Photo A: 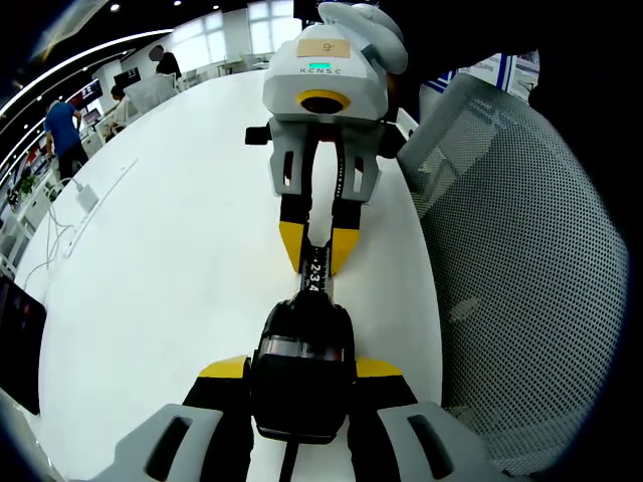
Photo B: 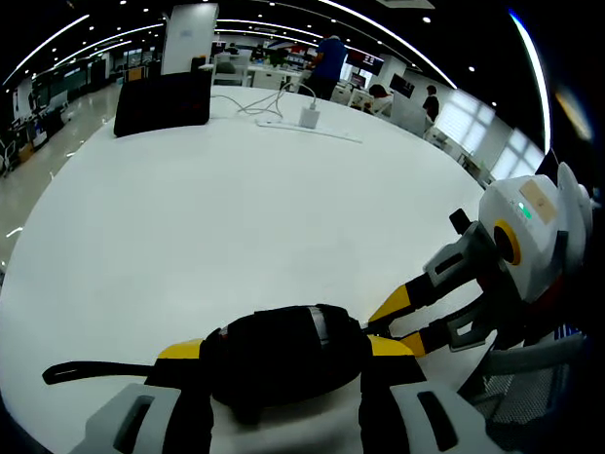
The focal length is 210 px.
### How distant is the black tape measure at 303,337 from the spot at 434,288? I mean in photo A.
~15.9 cm

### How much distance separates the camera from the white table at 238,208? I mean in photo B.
~23.0 cm

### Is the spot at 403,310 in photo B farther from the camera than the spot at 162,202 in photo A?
nope

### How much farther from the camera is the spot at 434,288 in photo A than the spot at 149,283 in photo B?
4.6 cm

